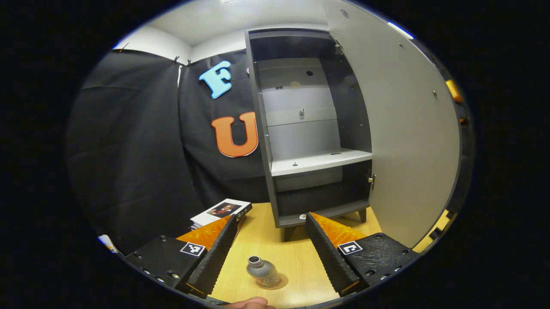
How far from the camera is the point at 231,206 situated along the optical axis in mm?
565

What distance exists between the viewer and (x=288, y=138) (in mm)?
612

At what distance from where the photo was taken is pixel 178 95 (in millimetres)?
735

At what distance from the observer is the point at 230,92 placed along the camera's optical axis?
2.569ft

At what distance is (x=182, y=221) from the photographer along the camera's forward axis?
0.65 meters

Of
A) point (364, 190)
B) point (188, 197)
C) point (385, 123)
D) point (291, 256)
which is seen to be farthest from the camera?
point (188, 197)

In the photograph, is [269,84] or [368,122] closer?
[368,122]

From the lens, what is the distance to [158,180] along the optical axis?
0.57 metres

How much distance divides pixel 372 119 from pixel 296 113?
13.81 inches

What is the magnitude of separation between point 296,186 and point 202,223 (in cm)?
44.7

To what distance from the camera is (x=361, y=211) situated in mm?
406

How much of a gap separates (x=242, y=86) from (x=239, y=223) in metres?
0.90

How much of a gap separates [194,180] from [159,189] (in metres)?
0.27

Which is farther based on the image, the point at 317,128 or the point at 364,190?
the point at 317,128

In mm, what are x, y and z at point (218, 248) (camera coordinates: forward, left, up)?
(78, 43, -82)

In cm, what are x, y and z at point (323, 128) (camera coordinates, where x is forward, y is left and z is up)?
(60.4, -23.6, 14.5)

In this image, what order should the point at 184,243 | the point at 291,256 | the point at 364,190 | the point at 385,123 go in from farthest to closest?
the point at 364,190 > the point at 291,256 > the point at 385,123 > the point at 184,243

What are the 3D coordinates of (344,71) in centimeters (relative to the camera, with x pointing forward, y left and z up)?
(39.3, -28.6, 38.1)

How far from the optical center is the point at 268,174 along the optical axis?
1.144 feet

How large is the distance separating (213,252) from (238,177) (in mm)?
767

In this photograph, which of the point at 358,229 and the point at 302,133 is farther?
the point at 302,133

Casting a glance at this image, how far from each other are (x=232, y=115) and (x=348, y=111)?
0.65 meters

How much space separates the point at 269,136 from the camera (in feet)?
2.01
